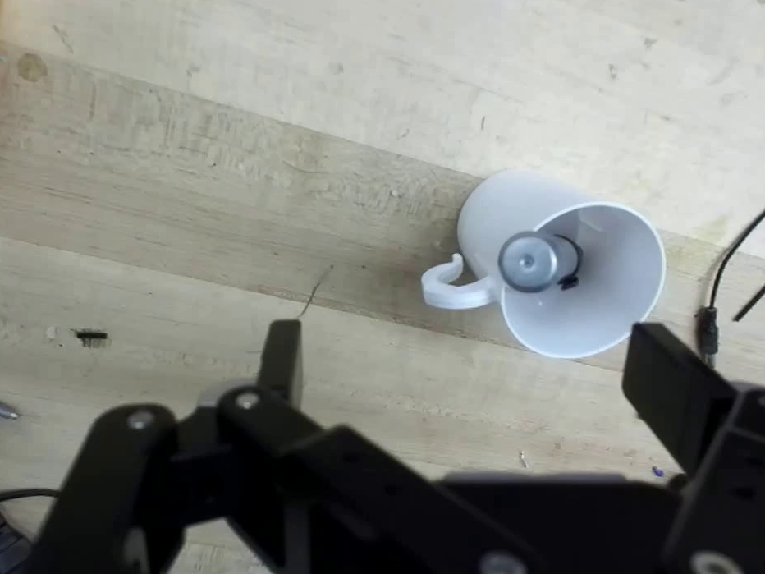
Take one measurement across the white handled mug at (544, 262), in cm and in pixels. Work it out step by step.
Actual size ≈ 9.9 cm
Edges: (458, 224), (651, 310)
Size in pixels = sqrt((651 - 458)^2 + (310 - 224)^2) = 211 px
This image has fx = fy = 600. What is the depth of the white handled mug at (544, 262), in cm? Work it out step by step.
Distance = focal length * actual size / size in pixels = 600 * 9.9 / 211 = 28.2 cm
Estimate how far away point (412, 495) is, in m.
0.083
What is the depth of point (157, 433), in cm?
10.2
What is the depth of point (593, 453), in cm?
40.3
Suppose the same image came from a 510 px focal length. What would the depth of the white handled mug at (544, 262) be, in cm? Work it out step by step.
Distance = focal length * actual size / size in pixels = 510 * 9.9 / 211 = 23.9 cm
